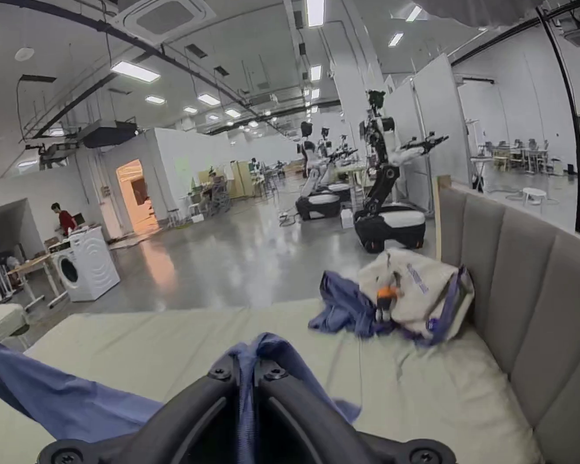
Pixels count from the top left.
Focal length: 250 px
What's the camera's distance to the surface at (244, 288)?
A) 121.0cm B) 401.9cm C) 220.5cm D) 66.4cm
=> C)
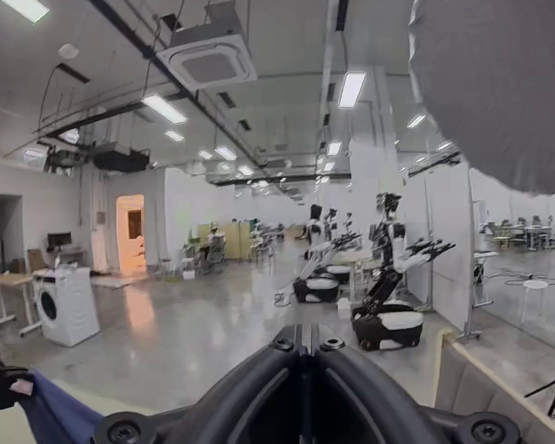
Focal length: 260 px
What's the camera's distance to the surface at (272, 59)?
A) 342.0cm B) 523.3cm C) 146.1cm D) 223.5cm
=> B)
